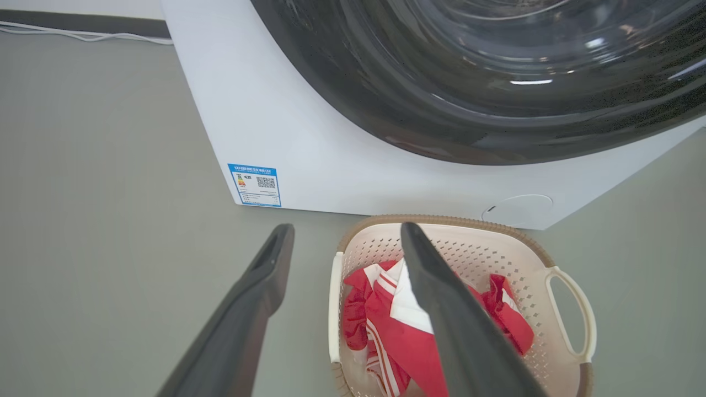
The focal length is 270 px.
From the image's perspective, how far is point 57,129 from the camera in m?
0.52

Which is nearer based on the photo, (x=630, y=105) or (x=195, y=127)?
(x=630, y=105)

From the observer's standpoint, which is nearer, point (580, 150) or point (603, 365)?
point (580, 150)

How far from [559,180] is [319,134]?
0.38 metres

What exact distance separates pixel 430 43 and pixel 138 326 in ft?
1.70

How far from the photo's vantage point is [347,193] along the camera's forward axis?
437mm

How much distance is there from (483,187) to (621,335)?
1.466 feet

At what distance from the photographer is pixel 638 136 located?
0.956ft

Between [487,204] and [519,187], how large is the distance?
2.24 inches

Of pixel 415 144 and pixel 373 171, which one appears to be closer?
pixel 415 144

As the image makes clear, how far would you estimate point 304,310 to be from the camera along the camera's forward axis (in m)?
0.43

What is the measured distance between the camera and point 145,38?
0.71 meters

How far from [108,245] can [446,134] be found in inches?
21.10

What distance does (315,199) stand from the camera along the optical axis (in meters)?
0.45

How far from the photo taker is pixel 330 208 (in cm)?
47.7

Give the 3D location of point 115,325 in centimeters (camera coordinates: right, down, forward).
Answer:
(-34.0, 16.6, 37.7)

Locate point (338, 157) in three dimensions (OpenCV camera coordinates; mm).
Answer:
(-19, -69, 362)

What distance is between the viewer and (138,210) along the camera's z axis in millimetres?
468

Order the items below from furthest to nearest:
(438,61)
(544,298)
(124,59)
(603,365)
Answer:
1. (124,59)
2. (603,365)
3. (544,298)
4. (438,61)

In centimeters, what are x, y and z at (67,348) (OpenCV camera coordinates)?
(-39.3, 19.2, 35.3)

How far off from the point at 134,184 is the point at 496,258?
638 millimetres

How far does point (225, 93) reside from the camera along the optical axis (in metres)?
0.28

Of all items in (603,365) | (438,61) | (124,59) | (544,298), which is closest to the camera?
(438,61)
